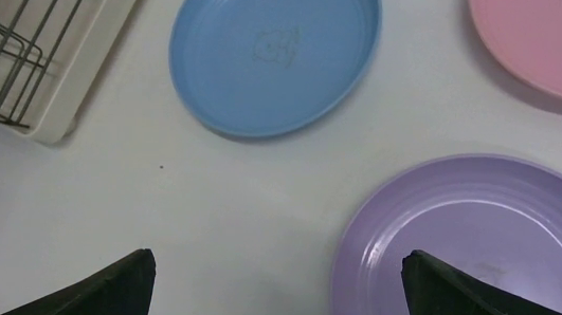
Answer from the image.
**Give the horizontal offset in the image from the fingertips to the purple plate @ x=504, y=219. Answer in centimetres.**
16.3 centimetres to the right

**How much space is there between your fingertips and the blue plate @ x=278, y=26, in centimetres?**
30.4 centimetres

**Along the gripper's axis, how far is the purple plate @ x=504, y=219 ahead of the jaws, in centimetres?**
10.2 centimetres

